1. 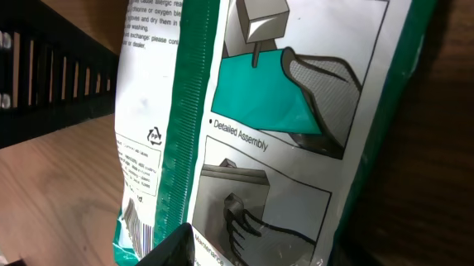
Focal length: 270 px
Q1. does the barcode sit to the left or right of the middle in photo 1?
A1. Left.

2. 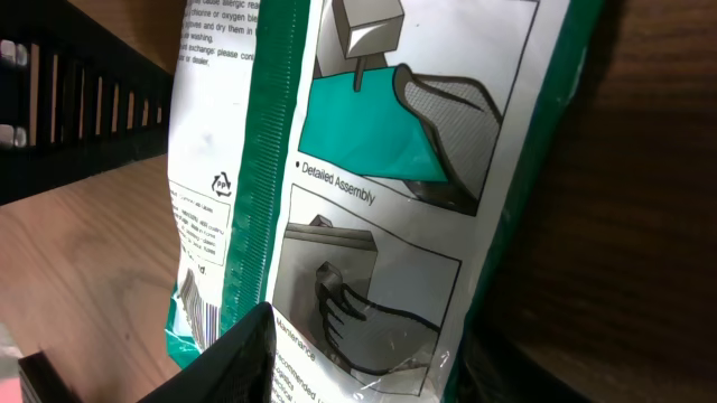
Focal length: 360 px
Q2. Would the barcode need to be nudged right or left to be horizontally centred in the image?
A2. Right.

